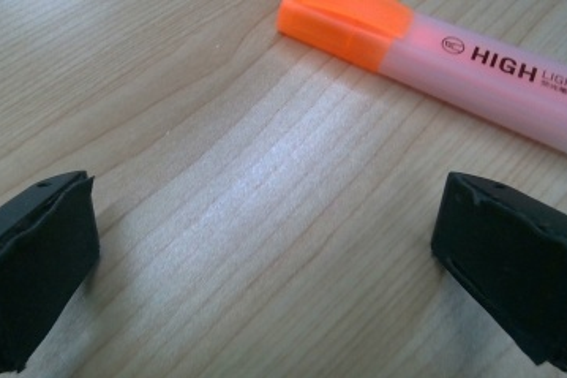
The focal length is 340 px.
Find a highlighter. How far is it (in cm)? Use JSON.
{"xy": [504, 83], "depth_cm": 10.2}
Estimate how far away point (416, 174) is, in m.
0.10
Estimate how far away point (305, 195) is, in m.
0.10
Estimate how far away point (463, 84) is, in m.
0.11
